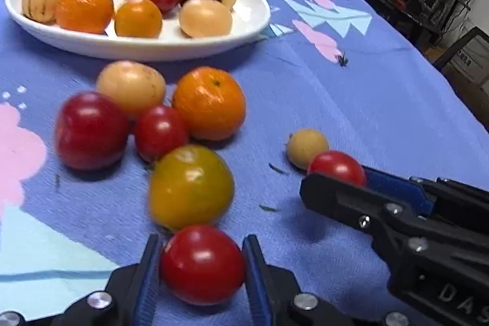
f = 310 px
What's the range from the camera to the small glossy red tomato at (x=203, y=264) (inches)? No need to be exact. 4 inches.
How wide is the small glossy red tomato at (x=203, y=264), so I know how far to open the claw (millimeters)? 31 millimeters.
